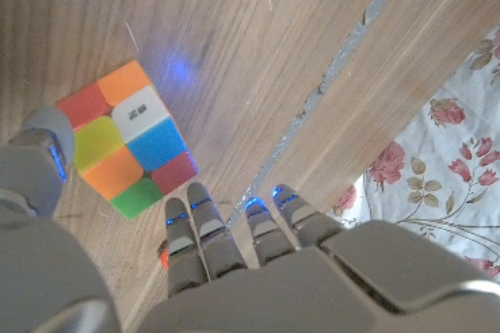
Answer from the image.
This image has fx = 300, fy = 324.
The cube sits 14 cm from the camera.
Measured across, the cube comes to 5 cm.
